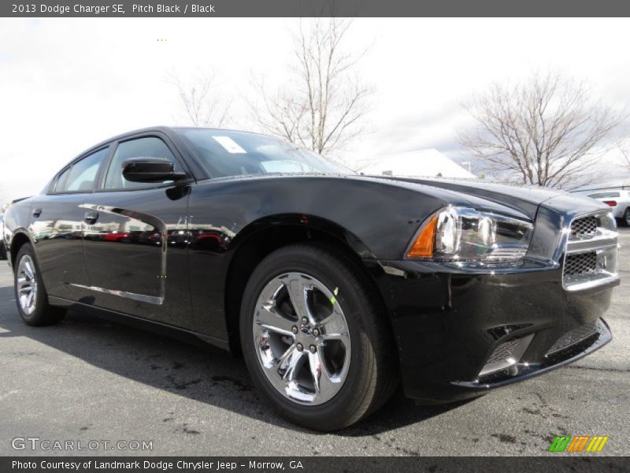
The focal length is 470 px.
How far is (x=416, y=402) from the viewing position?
1873mm

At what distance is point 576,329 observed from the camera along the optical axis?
1993 mm

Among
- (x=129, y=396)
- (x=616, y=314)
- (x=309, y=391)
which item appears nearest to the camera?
(x=309, y=391)

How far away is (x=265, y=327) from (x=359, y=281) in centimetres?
56

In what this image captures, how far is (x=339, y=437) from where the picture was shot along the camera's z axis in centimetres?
200

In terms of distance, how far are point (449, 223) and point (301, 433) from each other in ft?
3.64

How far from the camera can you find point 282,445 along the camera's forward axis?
1.96 metres

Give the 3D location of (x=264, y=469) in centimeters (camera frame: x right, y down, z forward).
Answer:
(-19, 89, 179)

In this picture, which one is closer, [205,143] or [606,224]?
[606,224]

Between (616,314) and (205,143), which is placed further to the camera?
(616,314)

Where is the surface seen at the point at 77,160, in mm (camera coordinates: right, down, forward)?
(-2064, -660, 4070)

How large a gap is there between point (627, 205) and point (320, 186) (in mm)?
18405

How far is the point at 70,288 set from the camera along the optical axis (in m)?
3.53

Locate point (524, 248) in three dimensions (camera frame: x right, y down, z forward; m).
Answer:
(0.83, 0.05, 1.84)

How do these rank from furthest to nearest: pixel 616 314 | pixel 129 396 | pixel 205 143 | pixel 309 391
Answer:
pixel 616 314 → pixel 205 143 → pixel 129 396 → pixel 309 391

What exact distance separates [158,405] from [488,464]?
1.57 m

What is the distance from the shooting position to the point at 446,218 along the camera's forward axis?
69.9 inches

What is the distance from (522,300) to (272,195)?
3.82 feet

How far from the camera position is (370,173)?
2.56 metres

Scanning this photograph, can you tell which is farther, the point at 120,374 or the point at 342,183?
the point at 120,374

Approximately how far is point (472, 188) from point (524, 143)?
20.4m

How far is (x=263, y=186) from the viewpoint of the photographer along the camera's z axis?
228cm

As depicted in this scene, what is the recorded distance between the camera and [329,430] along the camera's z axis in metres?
2.03
